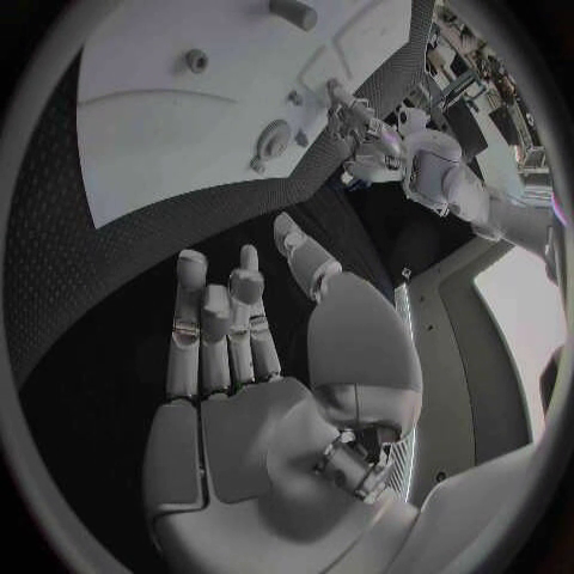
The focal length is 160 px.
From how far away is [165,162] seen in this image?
125 millimetres

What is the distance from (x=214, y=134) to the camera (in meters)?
0.15

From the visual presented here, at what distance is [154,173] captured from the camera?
4.91 inches

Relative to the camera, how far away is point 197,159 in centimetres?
15.7

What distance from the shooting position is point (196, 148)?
5.68 inches

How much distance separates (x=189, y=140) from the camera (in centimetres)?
12.9

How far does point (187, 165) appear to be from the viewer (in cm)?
15.2

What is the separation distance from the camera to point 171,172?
14.2 cm
